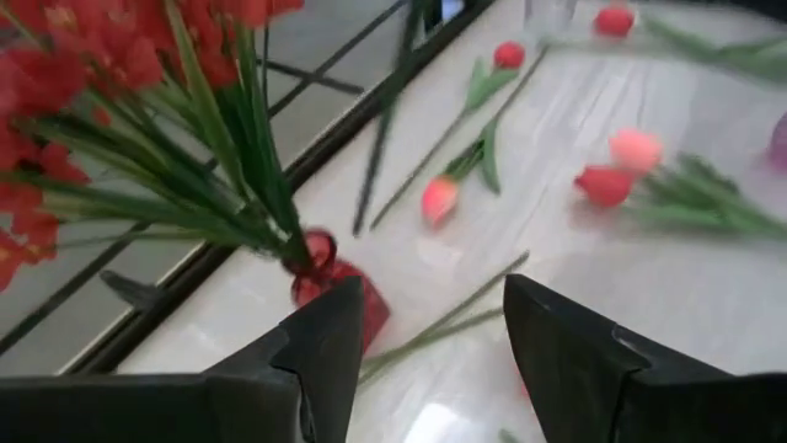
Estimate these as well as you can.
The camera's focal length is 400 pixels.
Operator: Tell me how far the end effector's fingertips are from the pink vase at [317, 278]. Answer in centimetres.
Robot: around 15.5 cm
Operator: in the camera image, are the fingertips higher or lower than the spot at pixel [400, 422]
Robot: higher
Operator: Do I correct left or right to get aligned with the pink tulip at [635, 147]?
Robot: right
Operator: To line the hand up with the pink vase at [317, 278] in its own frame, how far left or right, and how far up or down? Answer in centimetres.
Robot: left by 6.1 cm, down by 6.2 cm
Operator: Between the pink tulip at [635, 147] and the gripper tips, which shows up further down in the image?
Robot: the gripper tips
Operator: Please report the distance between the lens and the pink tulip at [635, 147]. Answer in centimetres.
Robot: around 36.6 cm
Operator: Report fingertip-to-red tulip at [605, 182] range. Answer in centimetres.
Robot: around 29.6 cm
